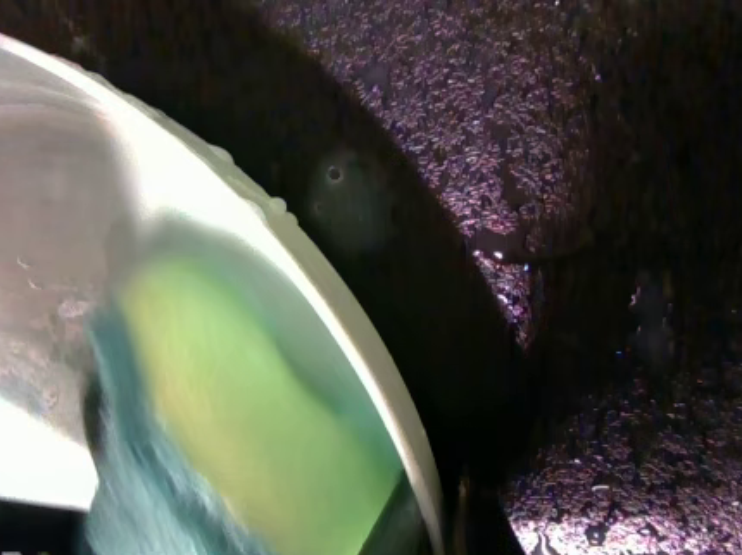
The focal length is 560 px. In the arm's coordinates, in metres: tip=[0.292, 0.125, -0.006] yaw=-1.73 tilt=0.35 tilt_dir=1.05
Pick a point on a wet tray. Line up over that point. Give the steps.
Wet tray: pixel (718, 259)
Going straight down, the gripper lands at: (446, 493)
Error right in the image ≈ 0.038 m
Error up in the image ≈ 0.047 m
Image right, in the arm's axes = (cos(yaw), sin(yaw)) = (cos(-1.73), sin(-1.73)) = (-0.159, -0.987)
Image up, in the arm's axes = (-sin(yaw), cos(yaw)) = (0.987, -0.159)
Move = error right · image right + error up · image up = 0.038 · (-0.159, -0.987) + 0.047 · (0.987, -0.159) = (0.040, -0.045) m
New position = tip + move = (0.292, 0.125) + (0.040, -0.045) = (0.332, 0.080) m
Length of the move = √(0.040² + (-0.045)²) = 0.060 m
Already lined up (within 0.02 m)? 0.060 ≥ 0.02, so no
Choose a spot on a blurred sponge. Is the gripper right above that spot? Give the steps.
Blurred sponge: pixel (237, 414)
Going straight down, the gripper lands at: (446, 493)
Error right in the image ≈ -0.045 m
Error up in the image ≈ 0.007 m
Image right, in the arm's axes = (cos(yaw), sin(yaw)) = (cos(-1.73), sin(-1.73)) = (-0.159, -0.987)
Image up, in the arm's axes = (-sin(yaw), cos(yaw)) = (0.987, -0.159)
Move = error right · image right + error up · image up = -0.045 · (-0.159, -0.987) + 0.007 · (0.987, -0.159) = (0.014, 0.043) m
New position = tip + move = (0.292, 0.125) + (0.014, 0.043) = (0.306, 0.168) m
Length of the move = √(0.014² + 0.043²) = 0.045 m
Lined up (within 0.02 m)? 0.045 ≥ 0.02, so no
